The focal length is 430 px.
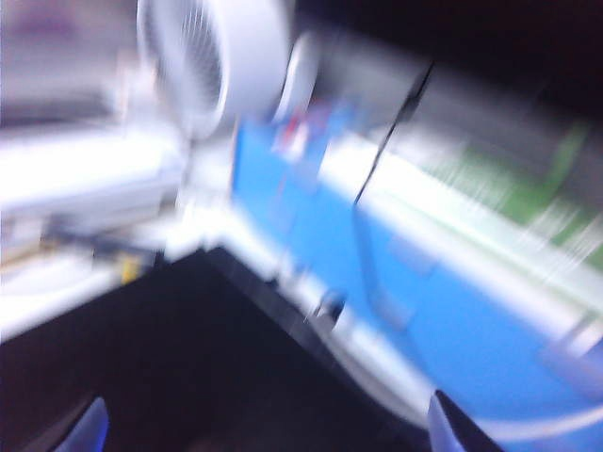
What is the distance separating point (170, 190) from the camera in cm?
58.7

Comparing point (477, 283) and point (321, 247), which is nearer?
point (477, 283)

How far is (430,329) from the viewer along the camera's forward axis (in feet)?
1.143

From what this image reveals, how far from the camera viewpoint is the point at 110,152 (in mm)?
547

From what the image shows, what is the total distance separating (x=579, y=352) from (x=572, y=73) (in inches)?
7.85

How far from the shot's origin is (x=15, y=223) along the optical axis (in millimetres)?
433

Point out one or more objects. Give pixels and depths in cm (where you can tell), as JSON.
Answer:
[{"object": "blue desk organizer", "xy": [405, 293], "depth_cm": 35.8}, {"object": "white fan", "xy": [218, 56]}]

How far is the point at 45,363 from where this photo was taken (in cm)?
30.2

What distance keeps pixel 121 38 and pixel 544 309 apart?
0.658 meters

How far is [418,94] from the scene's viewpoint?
463 mm

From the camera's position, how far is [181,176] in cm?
58.9

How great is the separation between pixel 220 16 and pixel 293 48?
107mm

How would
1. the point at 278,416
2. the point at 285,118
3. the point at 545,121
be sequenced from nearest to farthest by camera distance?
1. the point at 278,416
2. the point at 545,121
3. the point at 285,118

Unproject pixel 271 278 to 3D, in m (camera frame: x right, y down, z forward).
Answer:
(-0.033, 0.051, 0.405)

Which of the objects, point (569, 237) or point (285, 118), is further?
point (285, 118)

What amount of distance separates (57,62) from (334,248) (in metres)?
0.497

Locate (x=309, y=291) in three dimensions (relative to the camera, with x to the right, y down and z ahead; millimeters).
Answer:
(3, 66, 425)

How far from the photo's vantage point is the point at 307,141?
0.478m
